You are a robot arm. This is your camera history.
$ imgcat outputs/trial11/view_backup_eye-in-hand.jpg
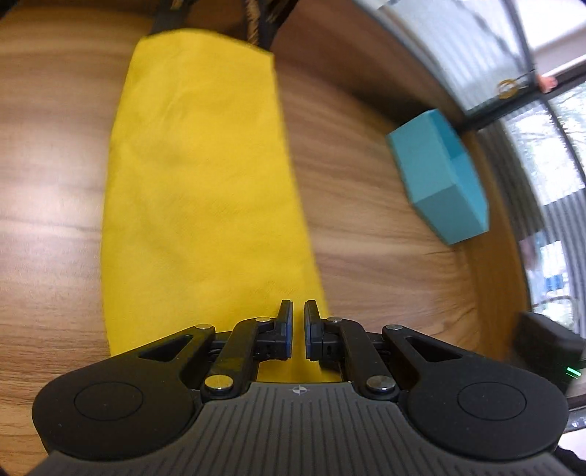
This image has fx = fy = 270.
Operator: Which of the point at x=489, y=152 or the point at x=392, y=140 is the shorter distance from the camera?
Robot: Out of the point at x=489, y=152 and the point at x=392, y=140, closest to the camera is the point at x=392, y=140.
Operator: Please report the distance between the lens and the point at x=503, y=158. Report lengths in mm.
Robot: From the viewpoint of this photo, the point at x=503, y=158 is 494 mm away.
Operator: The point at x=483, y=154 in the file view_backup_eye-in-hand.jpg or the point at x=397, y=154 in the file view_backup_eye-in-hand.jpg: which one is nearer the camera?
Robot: Measured from the camera, the closer of the point at x=483, y=154 in the file view_backup_eye-in-hand.jpg and the point at x=397, y=154 in the file view_backup_eye-in-hand.jpg is the point at x=397, y=154 in the file view_backup_eye-in-hand.jpg.
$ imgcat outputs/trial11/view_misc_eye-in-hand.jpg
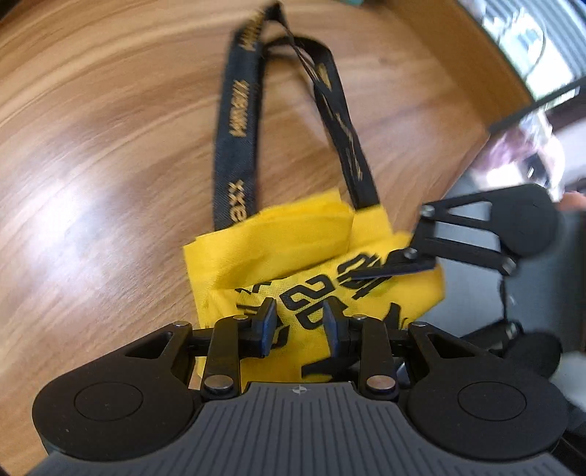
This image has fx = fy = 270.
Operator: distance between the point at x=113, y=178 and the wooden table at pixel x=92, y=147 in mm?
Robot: As the crow flies, the point at x=113, y=178 to the wooden table at pixel x=92, y=147 is 37 mm.
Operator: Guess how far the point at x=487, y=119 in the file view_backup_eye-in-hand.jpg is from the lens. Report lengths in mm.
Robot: The point at x=487, y=119 in the file view_backup_eye-in-hand.jpg sits 506 mm from the camera.
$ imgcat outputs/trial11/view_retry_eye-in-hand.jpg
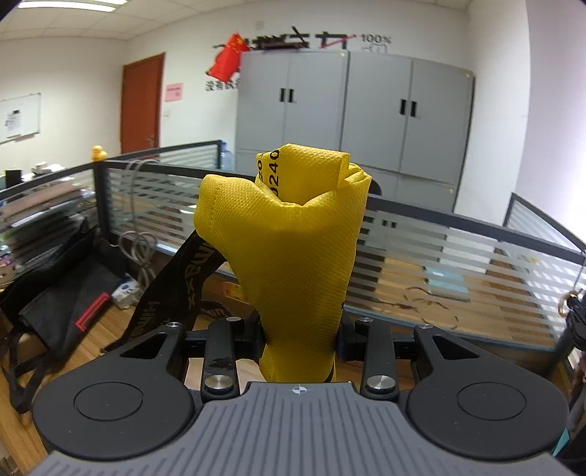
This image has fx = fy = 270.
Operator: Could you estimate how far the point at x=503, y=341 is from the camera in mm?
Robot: In this image, the depth of the point at x=503, y=341 is roughly 425 mm.
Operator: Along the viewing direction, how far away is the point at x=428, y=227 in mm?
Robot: The photo places the point at x=428, y=227 at a depth of 433 mm.
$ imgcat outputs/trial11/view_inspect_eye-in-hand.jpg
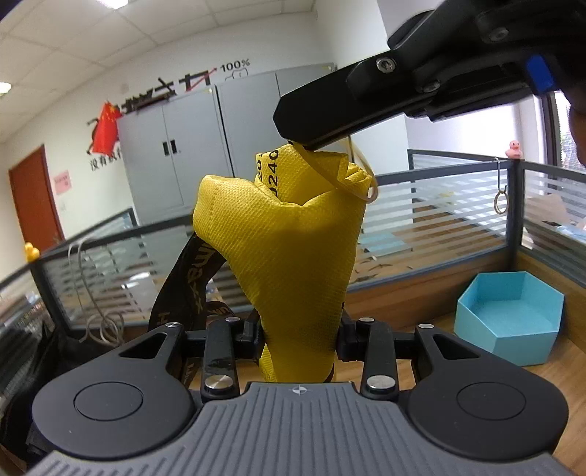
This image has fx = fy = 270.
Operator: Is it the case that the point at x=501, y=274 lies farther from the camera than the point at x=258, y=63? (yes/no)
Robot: no
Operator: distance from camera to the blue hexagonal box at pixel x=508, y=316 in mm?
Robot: The blue hexagonal box at pixel x=508, y=316 is at a depth of 515 mm.
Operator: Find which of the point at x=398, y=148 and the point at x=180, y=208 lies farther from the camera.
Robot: Comparing the point at x=398, y=148 with the point at x=180, y=208, the object at greater depth is the point at x=180, y=208.
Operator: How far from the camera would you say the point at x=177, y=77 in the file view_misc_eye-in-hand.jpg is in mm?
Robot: The point at x=177, y=77 in the file view_misc_eye-in-hand.jpg sits 199 mm from the camera.
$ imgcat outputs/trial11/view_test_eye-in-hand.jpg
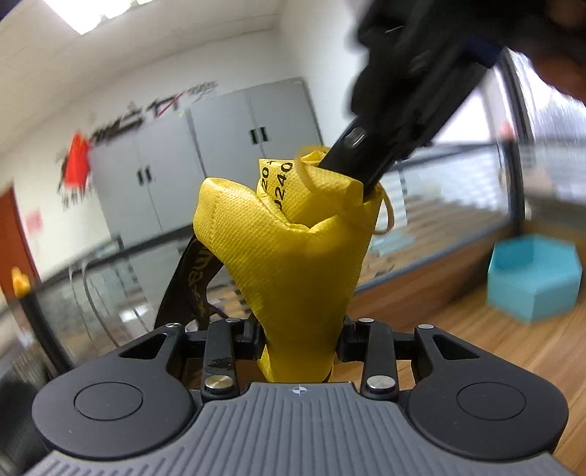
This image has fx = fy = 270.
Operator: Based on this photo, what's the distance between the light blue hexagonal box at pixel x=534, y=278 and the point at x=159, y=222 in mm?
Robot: The light blue hexagonal box at pixel x=534, y=278 and the point at x=159, y=222 are 2315 mm apart.
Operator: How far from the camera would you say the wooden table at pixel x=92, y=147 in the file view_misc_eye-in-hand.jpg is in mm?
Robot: The wooden table at pixel x=92, y=147 in the file view_misc_eye-in-hand.jpg is at a depth of 157 mm.
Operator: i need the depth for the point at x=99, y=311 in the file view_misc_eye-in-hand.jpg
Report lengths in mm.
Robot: The point at x=99, y=311 in the file view_misc_eye-in-hand.jpg sits 144 mm from the camera.
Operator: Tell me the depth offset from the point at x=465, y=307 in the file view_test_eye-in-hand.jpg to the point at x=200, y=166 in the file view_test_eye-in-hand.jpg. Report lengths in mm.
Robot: From the camera, the point at x=200, y=166 in the file view_test_eye-in-hand.jpg is more distant than the point at x=465, y=307 in the file view_test_eye-in-hand.jpg by 1409 mm.
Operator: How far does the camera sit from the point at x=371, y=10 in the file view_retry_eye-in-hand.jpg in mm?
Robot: The distance from the camera to the point at x=371, y=10 in the file view_retry_eye-in-hand.jpg comes out to 1826 mm.
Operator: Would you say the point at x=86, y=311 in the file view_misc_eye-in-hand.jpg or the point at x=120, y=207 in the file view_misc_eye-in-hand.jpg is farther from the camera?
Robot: Out of the point at x=86, y=311 in the file view_misc_eye-in-hand.jpg and the point at x=120, y=207 in the file view_misc_eye-in-hand.jpg, the one further from the camera is the point at x=120, y=207 in the file view_misc_eye-in-hand.jpg.
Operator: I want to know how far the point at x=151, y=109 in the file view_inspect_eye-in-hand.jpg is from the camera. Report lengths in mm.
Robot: The point at x=151, y=109 in the file view_inspect_eye-in-hand.jpg appears at a camera distance of 1875 mm.
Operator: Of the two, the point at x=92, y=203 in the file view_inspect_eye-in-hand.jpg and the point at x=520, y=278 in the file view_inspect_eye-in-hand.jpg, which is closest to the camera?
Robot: Comparing the point at x=92, y=203 in the file view_inspect_eye-in-hand.jpg with the point at x=520, y=278 in the file view_inspect_eye-in-hand.jpg, the nearer to the camera is the point at x=520, y=278 in the file view_inspect_eye-in-hand.jpg.
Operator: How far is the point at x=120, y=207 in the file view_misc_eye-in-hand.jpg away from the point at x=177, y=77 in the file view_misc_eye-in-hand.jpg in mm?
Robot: Straight-line distance, the point at x=120, y=207 in the file view_misc_eye-in-hand.jpg to the point at x=177, y=77 in the file view_misc_eye-in-hand.jpg: 131 mm.
